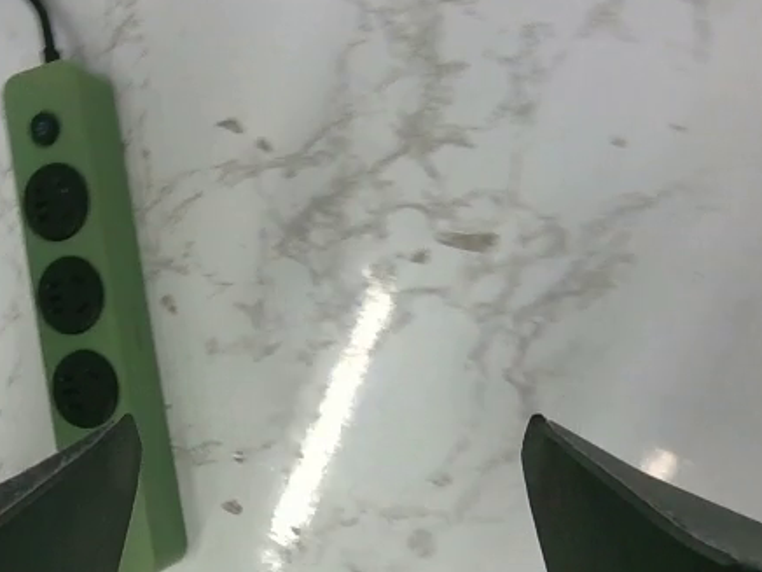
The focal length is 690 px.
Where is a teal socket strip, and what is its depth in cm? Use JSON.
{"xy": [63, 121], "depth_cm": 32.0}
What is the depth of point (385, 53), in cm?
30.3
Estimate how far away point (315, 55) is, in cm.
31.2
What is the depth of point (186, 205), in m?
0.335
